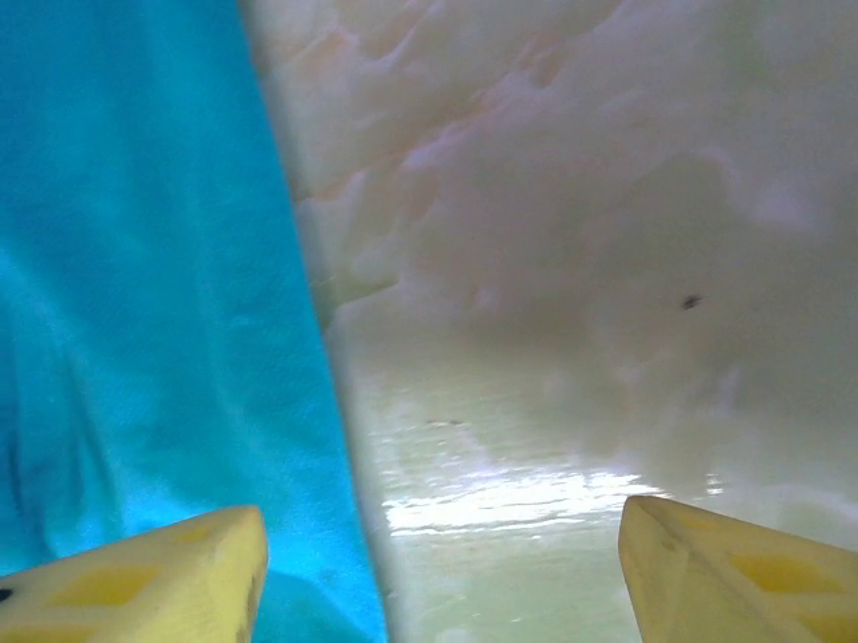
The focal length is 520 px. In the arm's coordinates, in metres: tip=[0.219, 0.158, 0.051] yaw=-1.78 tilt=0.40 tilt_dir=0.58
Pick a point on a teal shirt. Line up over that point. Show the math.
Teal shirt: pixel (136, 268)
Going straight down, the gripper lands at: (487, 443)
Offset right in the image ≈ -0.098 m
Offset up in the image ≈ 0.045 m
Image right, in the arm's axes = (cos(yaw), sin(yaw)) = (cos(-1.78), sin(-1.78)) = (-0.208, -0.978)
Image up, in the arm's axes = (-sin(yaw), cos(yaw)) = (0.978, -0.208)
Move = offset right * image right + offset up * image up = -0.098 * (-0.208, -0.978) + 0.045 * (0.978, -0.208) = (0.064, 0.086) m
New position = tip + move = (0.219, 0.158) + (0.064, 0.086) = (0.283, 0.244) m
Length of the move = sqrt(0.064^2 + 0.086^2) = 0.107 m
Lined up already (within 0.02 m)? 0.107 >= 0.02, so no
